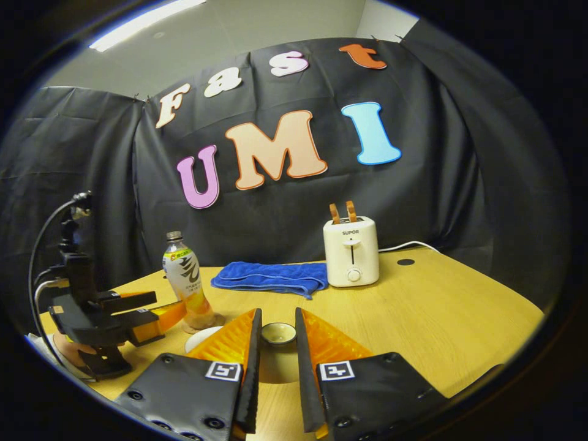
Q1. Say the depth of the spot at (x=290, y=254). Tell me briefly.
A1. The scene depth at the spot at (x=290, y=254) is 821 mm.

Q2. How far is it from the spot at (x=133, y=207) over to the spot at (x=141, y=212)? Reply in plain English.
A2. Straight-line distance, the spot at (x=133, y=207) to the spot at (x=141, y=212): 82 mm.

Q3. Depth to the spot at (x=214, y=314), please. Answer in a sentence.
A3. The spot at (x=214, y=314) lies at roughly 349 mm from the camera.

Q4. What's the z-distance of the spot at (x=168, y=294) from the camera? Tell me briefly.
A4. The spot at (x=168, y=294) sits 479 mm from the camera.

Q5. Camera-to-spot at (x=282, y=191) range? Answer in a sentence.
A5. In camera coordinates, the spot at (x=282, y=191) has a depth of 791 mm.

